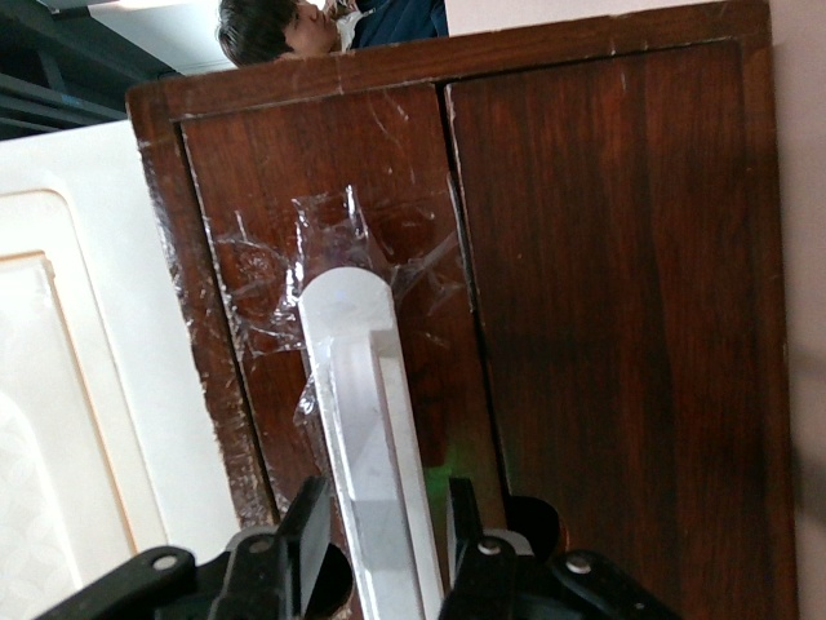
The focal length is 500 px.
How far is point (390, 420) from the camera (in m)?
0.147
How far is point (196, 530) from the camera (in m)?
0.183
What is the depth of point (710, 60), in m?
0.163
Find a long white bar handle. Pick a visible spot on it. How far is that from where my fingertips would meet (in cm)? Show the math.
Where the fingertips would meet: at (380, 478), depth ≈ 16.3 cm
Long white bar handle: at (365, 439), depth ≈ 14.1 cm
Forward = object depth - fingertip depth = 14.1 - 16.3 = -2.2 cm
Right of the fingertips ≈ -0.2 cm
Down from the fingertips ≈ -1.8 cm
Straight-line distance = sqrt(forward^2 + right^2 + down^2) = sqrt((-2.2)^2 + (-0.2)^2 + (-1.8)^2) = 2.8 cm
